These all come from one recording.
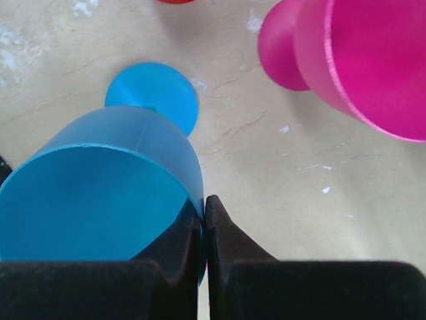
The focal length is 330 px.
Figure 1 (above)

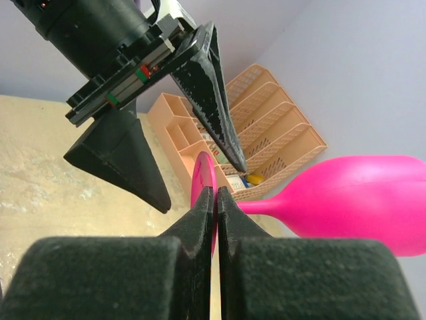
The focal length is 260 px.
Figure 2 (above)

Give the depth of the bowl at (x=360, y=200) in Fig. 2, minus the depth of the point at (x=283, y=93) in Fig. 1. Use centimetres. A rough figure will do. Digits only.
-11

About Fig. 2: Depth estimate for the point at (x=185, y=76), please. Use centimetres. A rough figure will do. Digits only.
14

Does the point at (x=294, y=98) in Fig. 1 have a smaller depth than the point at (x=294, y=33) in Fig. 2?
Yes

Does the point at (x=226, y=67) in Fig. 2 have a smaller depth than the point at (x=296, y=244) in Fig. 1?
No

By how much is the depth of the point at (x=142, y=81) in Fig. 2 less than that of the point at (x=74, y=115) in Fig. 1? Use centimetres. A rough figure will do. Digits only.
14

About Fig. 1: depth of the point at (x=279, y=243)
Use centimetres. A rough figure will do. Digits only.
32

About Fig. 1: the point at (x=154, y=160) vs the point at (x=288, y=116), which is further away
point at (x=288, y=116)

